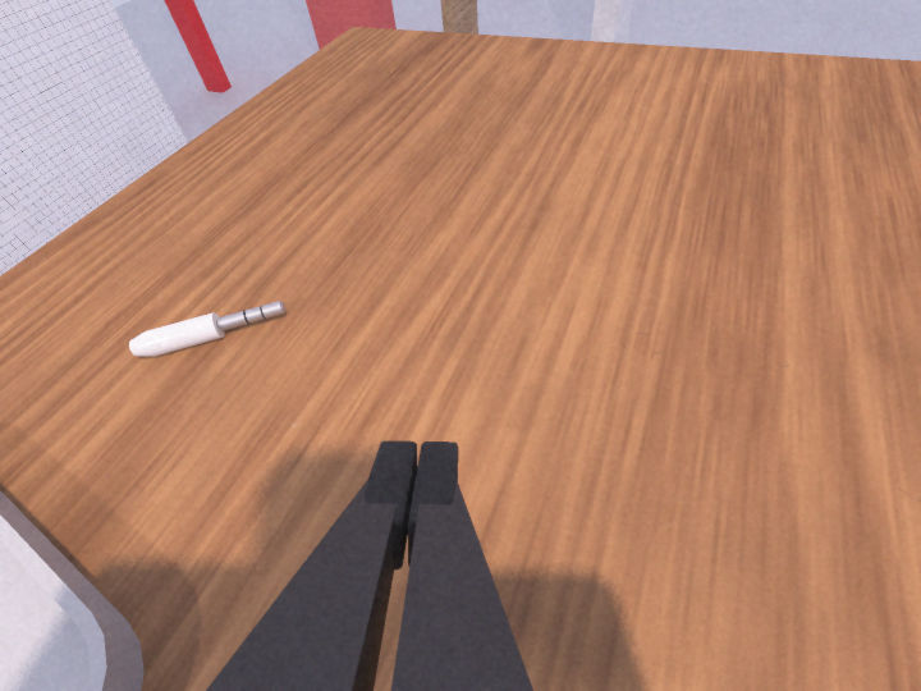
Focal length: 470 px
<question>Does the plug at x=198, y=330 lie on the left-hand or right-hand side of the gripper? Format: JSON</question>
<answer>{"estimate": "left"}</answer>
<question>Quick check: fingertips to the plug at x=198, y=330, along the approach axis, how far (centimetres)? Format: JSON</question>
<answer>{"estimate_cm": 8.5}</answer>
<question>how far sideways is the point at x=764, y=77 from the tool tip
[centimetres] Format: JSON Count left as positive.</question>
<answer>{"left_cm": -22.6}</answer>
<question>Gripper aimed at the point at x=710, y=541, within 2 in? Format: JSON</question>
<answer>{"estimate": false}</answer>
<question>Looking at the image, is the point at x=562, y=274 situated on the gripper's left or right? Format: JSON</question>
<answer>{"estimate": "right"}</answer>
